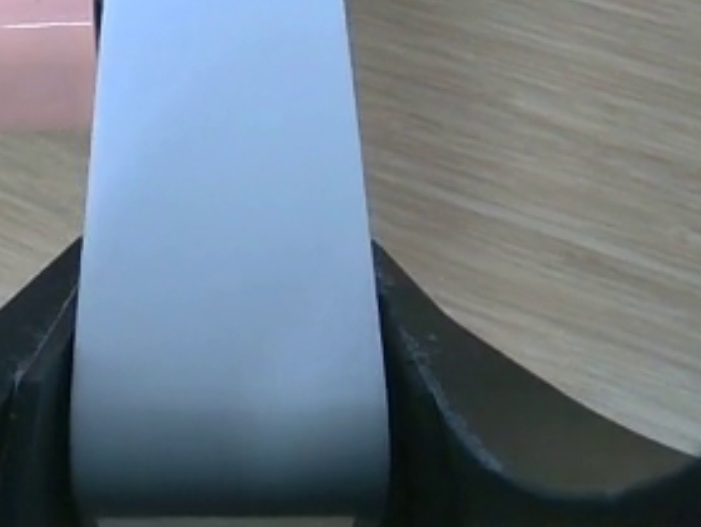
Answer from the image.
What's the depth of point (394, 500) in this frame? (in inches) 3.8 inches
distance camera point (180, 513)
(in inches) 3.7 inches
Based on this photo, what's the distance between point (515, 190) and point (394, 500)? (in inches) 8.2 inches
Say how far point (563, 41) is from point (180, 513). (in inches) 9.2 inches
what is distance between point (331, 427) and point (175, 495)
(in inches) 0.6 inches
